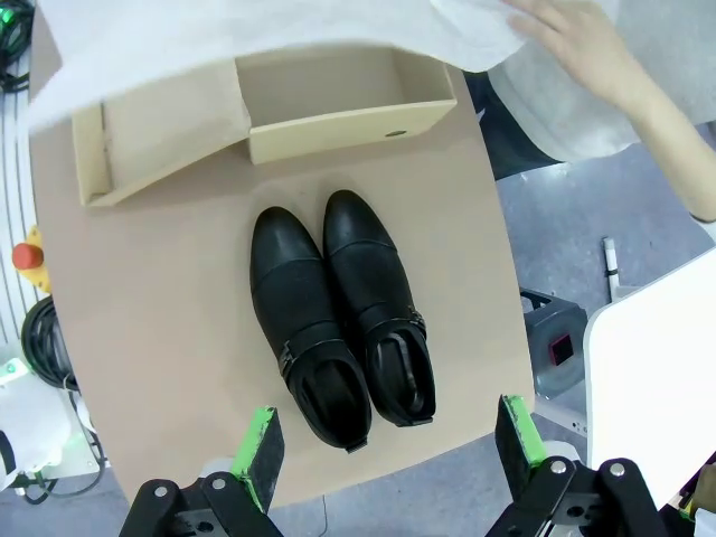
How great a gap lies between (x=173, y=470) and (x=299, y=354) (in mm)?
252

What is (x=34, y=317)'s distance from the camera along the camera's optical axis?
45.6 cm

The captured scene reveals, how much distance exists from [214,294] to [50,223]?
24.1 cm

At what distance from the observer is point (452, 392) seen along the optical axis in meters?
0.485

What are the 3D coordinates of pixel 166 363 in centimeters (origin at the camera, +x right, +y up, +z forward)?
(-21.3, -9.6, 44.4)

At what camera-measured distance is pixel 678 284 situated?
51.8 centimetres

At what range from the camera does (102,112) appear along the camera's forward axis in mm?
417

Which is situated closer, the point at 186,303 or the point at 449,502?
the point at 186,303

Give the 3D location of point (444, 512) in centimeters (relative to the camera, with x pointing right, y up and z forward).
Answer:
(38.6, -91.5, 140.7)

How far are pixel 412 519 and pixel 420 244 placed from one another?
1348 millimetres

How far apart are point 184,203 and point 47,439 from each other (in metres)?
0.395

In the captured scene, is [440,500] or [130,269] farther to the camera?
[440,500]

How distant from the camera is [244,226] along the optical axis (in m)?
0.447

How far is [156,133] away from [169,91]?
0.056 m

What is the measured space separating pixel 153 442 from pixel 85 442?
174mm

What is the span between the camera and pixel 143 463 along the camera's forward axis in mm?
443

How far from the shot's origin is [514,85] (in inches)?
22.00

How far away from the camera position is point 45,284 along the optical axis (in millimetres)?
448

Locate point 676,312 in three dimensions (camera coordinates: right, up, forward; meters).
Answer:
(0.549, -0.052, 0.521)

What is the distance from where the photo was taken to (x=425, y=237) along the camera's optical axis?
471 millimetres
